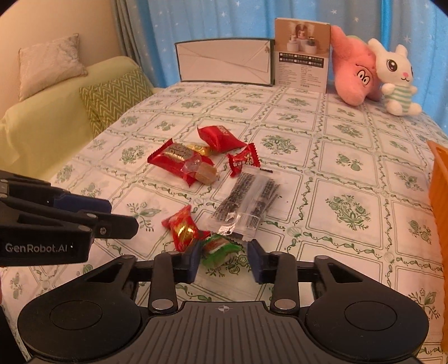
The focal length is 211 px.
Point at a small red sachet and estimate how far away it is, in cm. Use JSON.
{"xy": [243, 162], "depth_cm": 23.5}
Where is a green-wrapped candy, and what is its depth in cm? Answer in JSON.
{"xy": [220, 248], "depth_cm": 16.3}
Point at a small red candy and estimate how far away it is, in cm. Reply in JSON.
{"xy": [184, 227], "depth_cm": 17.3}
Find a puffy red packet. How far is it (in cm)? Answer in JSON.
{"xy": [220, 138], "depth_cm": 25.5}
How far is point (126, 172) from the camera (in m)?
0.270
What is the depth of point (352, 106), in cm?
36.7
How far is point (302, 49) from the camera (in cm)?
38.1
